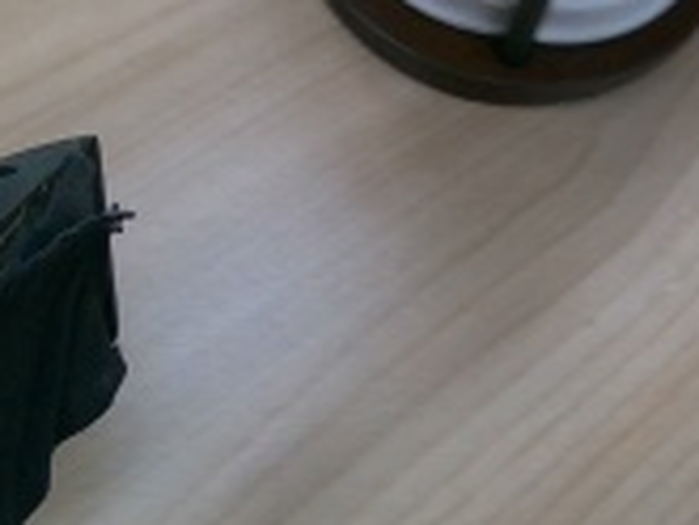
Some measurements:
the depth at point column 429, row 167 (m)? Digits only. 0.200
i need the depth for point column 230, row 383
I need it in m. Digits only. 0.188
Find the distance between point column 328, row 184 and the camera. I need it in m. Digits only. 0.199
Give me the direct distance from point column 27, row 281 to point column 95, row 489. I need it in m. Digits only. 0.113
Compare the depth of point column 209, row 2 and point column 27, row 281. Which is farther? point column 209, row 2
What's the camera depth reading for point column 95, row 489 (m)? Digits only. 0.183
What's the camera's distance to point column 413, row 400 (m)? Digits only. 0.187
